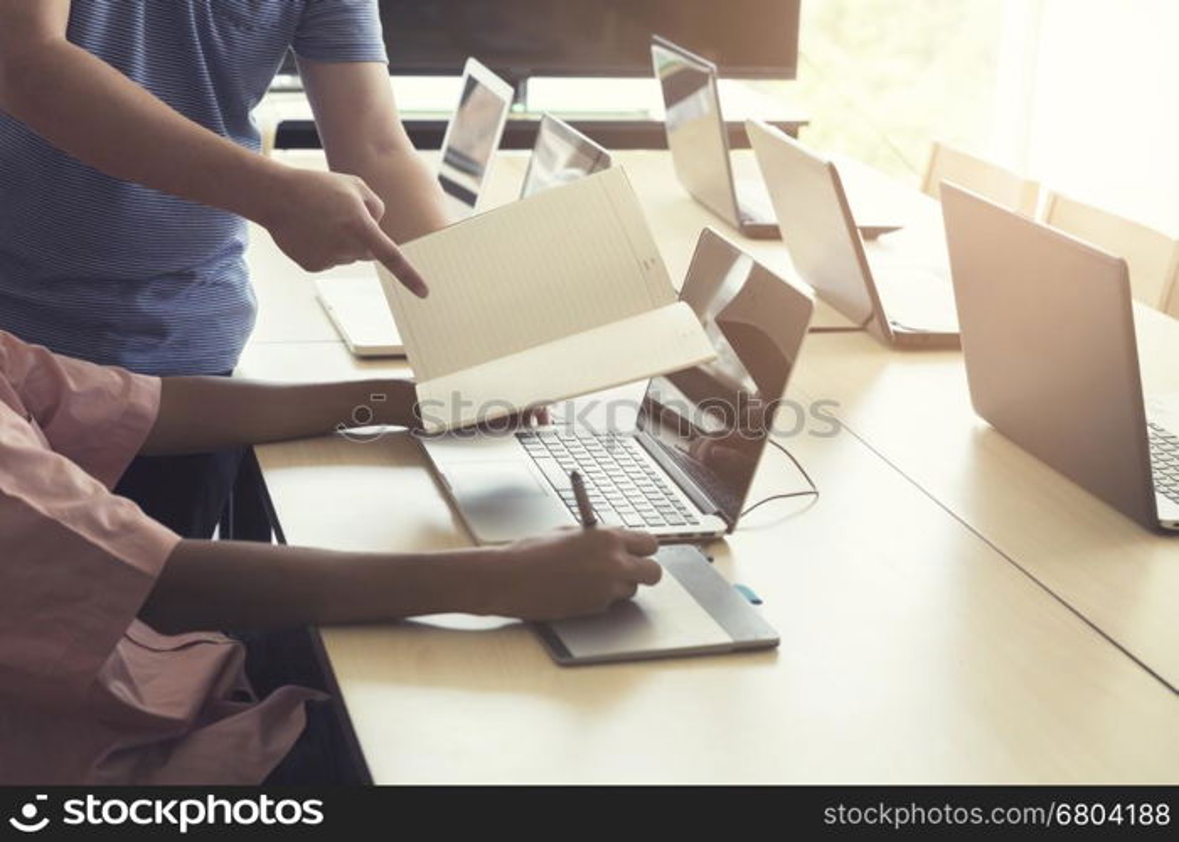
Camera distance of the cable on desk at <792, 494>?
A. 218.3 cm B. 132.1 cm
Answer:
A. 218.3 cm
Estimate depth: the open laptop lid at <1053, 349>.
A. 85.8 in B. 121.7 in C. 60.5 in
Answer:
A. 85.8 in
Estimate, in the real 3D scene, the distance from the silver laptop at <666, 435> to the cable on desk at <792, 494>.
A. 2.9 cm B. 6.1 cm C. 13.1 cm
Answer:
C. 13.1 cm
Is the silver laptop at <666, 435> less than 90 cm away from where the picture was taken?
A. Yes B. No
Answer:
B. No
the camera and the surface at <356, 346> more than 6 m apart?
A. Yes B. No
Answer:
B. No
